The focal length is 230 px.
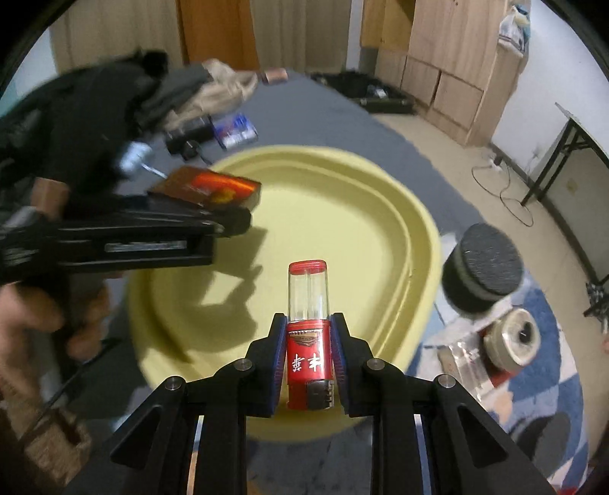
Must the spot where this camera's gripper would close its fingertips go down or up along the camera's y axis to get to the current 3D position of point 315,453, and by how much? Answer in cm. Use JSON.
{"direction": "down", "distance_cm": 15.4}

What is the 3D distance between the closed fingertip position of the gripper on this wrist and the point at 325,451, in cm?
16.2

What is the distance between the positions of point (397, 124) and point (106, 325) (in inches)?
71.46

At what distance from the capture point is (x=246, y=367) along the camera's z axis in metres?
0.075

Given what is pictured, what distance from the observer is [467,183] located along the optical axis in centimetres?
111.3

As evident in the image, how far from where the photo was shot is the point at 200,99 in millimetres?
492

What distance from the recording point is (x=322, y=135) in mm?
428

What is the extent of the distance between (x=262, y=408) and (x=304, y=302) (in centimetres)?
6.0

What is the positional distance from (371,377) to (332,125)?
1.630 feet

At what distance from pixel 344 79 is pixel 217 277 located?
1.930m

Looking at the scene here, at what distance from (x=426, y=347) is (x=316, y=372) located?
0.629ft

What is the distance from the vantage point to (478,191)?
3.578ft

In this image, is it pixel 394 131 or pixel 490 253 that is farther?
pixel 394 131

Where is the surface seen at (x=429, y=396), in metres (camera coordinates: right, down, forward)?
(0.042, 0.045, 0.062)

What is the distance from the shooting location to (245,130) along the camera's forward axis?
1.470 feet

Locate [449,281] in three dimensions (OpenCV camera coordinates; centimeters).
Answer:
(18.4, 2.6, 26.1)

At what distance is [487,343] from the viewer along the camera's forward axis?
215mm

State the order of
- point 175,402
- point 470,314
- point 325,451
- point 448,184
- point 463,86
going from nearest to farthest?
1. point 175,402
2. point 325,451
3. point 470,314
4. point 448,184
5. point 463,86

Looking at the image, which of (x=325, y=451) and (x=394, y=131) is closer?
(x=325, y=451)

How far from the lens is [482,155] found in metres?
1.309

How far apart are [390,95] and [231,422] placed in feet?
6.524

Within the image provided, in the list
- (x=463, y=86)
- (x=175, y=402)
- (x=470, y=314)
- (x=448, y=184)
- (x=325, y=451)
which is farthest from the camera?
(x=463, y=86)

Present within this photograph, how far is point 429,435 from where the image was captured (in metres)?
0.053

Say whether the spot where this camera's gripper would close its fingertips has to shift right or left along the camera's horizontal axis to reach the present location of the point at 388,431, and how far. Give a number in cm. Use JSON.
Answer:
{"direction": "right", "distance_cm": 2.1}

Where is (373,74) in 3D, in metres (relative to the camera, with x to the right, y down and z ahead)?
(0.637, -1.680, 1.609)

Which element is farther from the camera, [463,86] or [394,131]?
[463,86]

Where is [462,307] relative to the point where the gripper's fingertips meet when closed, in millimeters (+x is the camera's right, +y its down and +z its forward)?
(198, 21, 119)
